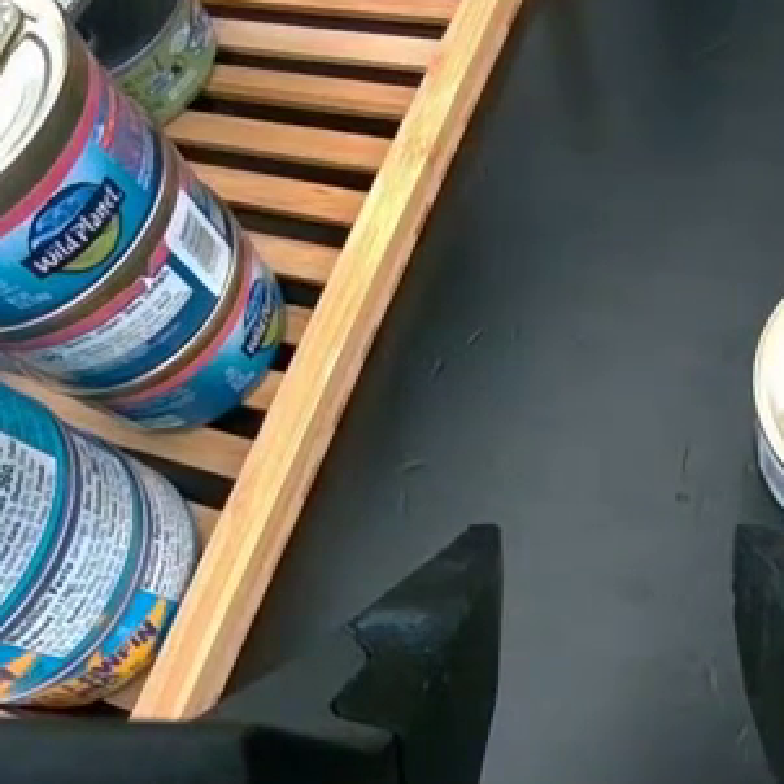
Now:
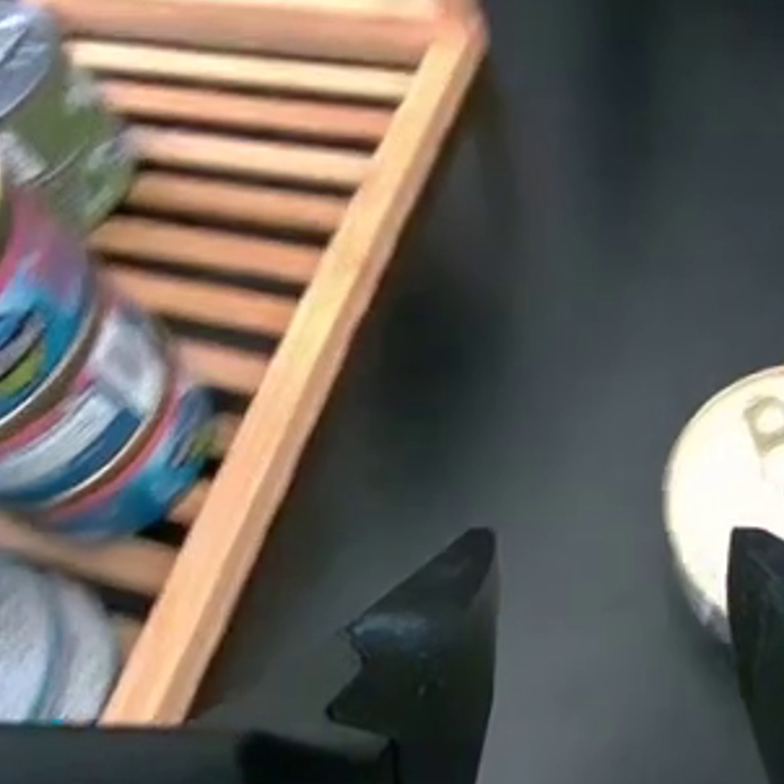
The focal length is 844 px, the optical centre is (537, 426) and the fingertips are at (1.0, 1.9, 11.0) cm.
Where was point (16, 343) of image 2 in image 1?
[90, 218]
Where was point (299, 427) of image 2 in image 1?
[370, 314]
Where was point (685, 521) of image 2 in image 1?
[769, 404]
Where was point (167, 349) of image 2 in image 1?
[240, 233]
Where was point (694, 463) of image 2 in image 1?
[781, 346]
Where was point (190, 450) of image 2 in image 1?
[263, 339]
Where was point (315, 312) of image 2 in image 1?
[385, 199]
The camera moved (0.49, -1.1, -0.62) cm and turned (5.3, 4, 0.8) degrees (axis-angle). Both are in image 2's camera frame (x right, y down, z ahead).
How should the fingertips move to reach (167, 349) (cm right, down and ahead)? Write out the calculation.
In image 1: (240, 233)
Lens distortion: small
With the camera's turn undone = (240, 233) rotated by (-5.3, -4, -0.8) degrees = (175, 314)
Shift in y = 314 - 349 = -35 px
Pixels from centre = 314 - 426 = -112 px
Depth = (focal length · move down - pixels from centre · move ahead) / shift = (844 · (-1.1) - (-112) · (-0.62)) / (-35) = (-928.4 - 69.44) / (-35) = -997.84 / (-35) = 28.5 cm
Right of the camera = (x - centre x) · depth / focal length = (167 - 537) · 28.5 / 844 = -12.5 cm
Down from the camera = (y - centre y) · depth / focal length = (349 - 426) · 28.5 / 844 = -2.6 cm
Offset = (right, down, depth) - fingertips = (-12.5, -2.6, 28.5) - (1.0, 1.9, 11.0) = (-13.5, -4.5, 17.5) cm
Would the fingertips close on that exact spot? no
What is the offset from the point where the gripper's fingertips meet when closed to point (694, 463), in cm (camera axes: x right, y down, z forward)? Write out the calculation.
In image 1: (781, 346)
Lens distortion: small
With the camera's turn undone = (781, 346) rotated by (-5.3, -4, -0.8) degrees = (717, 422)
Shift in y = 422 - 463 = -41 px
Pixels from centre = 422 - 426 = -4 px
Depth = (focal length · move down - pixels from centre · move ahead) / shift = (844 · (-1.1) - (-4) · (-0.62)) / (-41) = (-928.4 - 2.48) / (-41) = -930.88 / (-41) = 22.7 cm
Right of the camera = (x - centre x) · depth / focal length = (694 - 537) · 22.7 / 844 = 4.2 cm
Down from the camera = (y - centre y) · depth / focal length = (463 - 426) · 22.7 / 844 = 1.0 cm
Offset = (right, down, depth) - fingertips = (4.2, 1.0, 22.7) - (1.0, 1.9, 11.0) = (3.2, -0.9, 11.7) cm
Would the fingertips close on that exact spot? no
